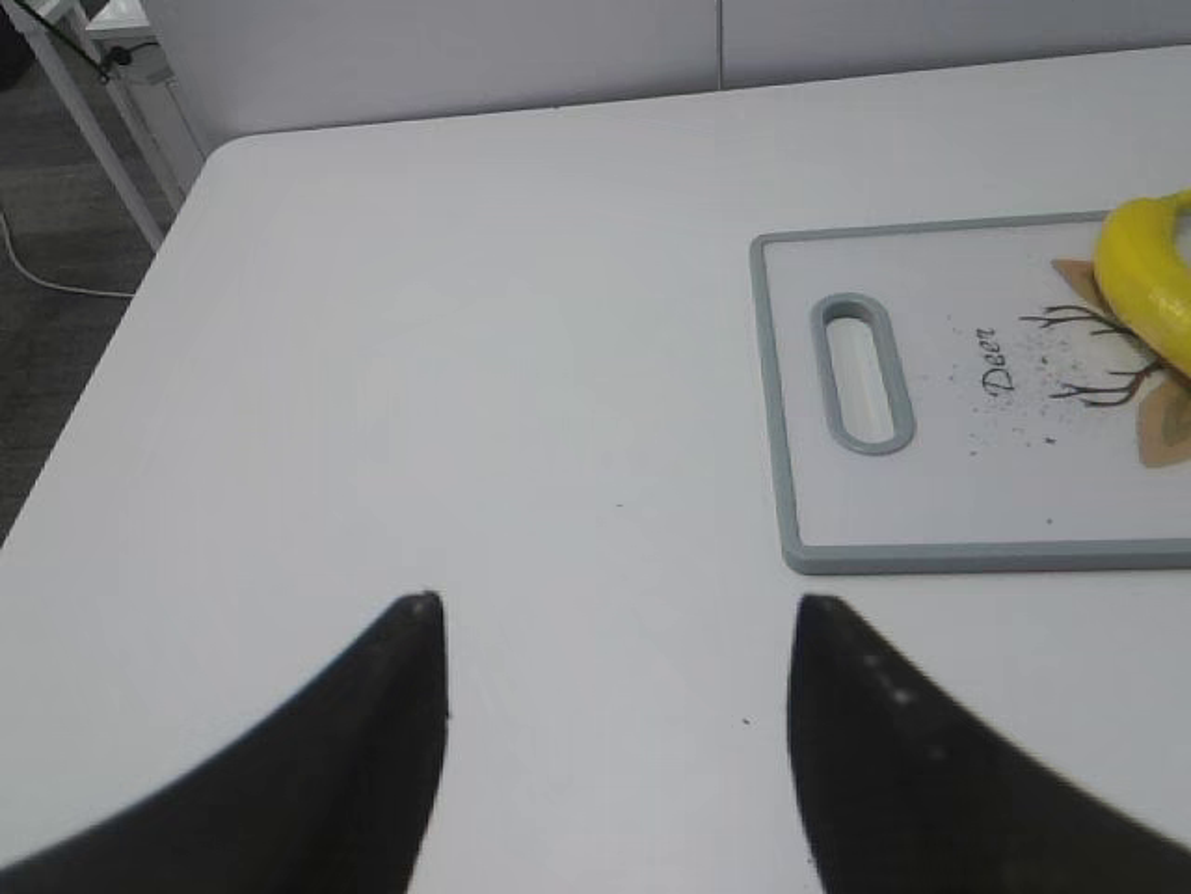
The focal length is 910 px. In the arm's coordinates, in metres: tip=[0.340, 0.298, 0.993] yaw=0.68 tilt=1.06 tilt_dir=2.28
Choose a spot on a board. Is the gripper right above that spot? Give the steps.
Board: pixel (802, 447)
Spot straight below the gripper: below the picture
Offset right in the picture ≈ 0.079 m
Offset up in the picture ≈ 0.219 m
Picture right, in the arm's axes = (cos(yaw), sin(yaw)) = (cos(0.68), sin(0.68)) = (0.778, 0.629)
Picture up, in the arm's axes = (-sin(yaw), cos(yaw)) = (-0.629, 0.778)
Move = offset right · picture right + offset up · picture up = 0.079 · (0.778, 0.629) + 0.219 · (-0.629, 0.778) = (-0.076, 0.220) m
New position = tip + move = (0.340, 0.298) + (-0.076, 0.220) = (0.264, 0.518) m
Distance to move = √((-0.076)² + 0.220²) = 0.233 m
Lined up (within 0.02 m)? 0.233 ≥ 0.02, so no
